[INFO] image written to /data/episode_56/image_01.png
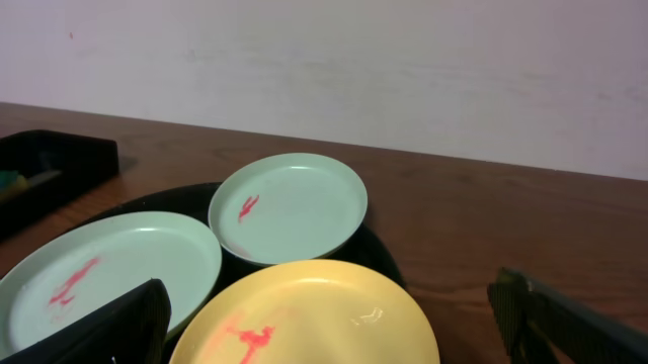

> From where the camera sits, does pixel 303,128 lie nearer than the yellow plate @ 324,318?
no
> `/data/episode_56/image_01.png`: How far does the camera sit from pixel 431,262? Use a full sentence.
The depth of pixel 431,262 is 344 millimetres.
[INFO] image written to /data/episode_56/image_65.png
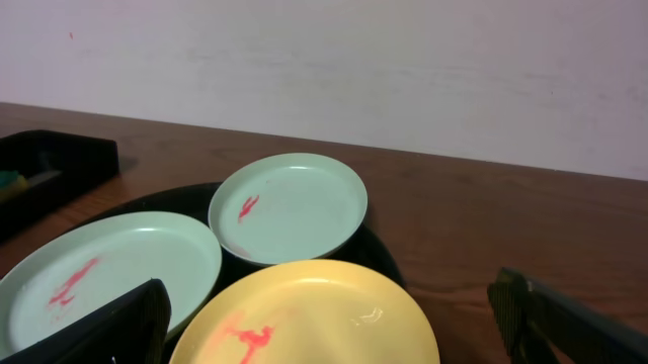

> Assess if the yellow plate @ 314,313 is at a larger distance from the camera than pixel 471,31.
no
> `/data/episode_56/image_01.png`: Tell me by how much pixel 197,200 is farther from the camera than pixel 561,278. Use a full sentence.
Seen from the camera, pixel 197,200 lies further off than pixel 561,278 by about 93 millimetres.
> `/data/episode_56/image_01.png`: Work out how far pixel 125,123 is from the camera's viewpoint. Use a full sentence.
Seen from the camera, pixel 125,123 lies at a depth of 687 millimetres.
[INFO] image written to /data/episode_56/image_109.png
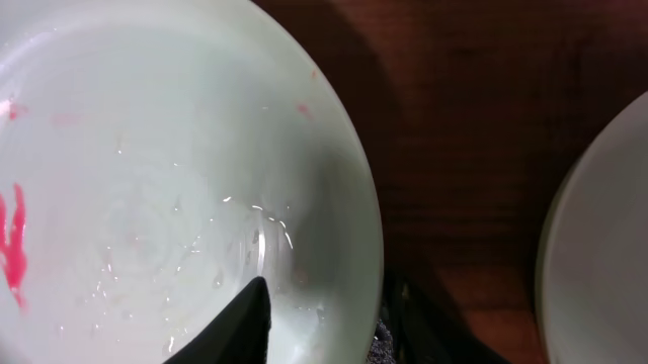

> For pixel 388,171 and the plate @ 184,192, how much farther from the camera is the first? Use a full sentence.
How much farther pixel 388,171 is than the plate @ 184,192 from the camera: 20 millimetres.
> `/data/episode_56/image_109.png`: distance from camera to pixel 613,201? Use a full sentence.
From the lens, pixel 613,201 is about 121 millimetres away.
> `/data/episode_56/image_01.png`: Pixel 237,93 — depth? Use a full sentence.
The camera sees pixel 237,93 at a depth of 623 millimetres.
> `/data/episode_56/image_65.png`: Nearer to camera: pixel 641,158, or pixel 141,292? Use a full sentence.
Comparing pixel 641,158 with pixel 141,292, the nearer to the camera is pixel 141,292.
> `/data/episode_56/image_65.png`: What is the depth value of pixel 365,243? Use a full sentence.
From where the picture was taken, pixel 365,243 is about 352 millimetres away.
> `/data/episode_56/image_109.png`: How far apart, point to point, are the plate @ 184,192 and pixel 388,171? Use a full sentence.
The vector from the plate @ 184,192 to pixel 388,171 has a length of 79 millimetres.
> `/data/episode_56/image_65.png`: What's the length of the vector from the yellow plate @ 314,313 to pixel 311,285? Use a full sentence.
Going straight from the yellow plate @ 314,313 to pixel 311,285 covers 27 millimetres.
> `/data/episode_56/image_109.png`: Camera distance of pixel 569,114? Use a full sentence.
From where the picture was taken, pixel 569,114 is about 131 millimetres away.
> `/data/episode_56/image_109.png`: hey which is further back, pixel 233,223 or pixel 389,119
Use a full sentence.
Of pixel 233,223 and pixel 389,119, the camera is farther from pixel 389,119.
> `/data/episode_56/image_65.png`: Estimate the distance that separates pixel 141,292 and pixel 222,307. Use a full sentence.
From pixel 141,292 to pixel 222,307 it is 202 millimetres.
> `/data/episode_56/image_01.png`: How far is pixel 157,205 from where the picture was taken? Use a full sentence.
The camera sees pixel 157,205 at a depth of 402 millimetres.
